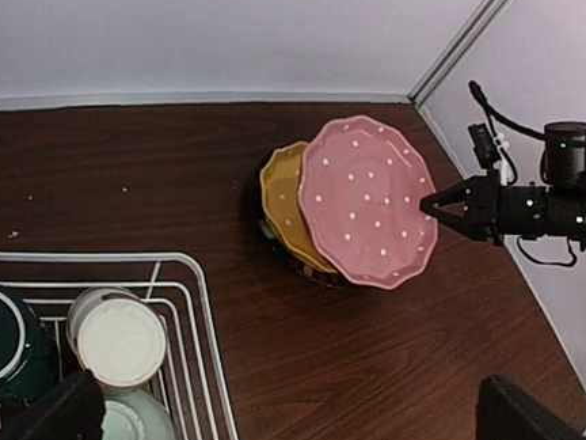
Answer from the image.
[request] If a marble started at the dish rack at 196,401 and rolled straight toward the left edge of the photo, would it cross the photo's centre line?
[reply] No.
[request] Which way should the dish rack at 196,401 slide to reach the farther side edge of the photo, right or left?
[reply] Right.
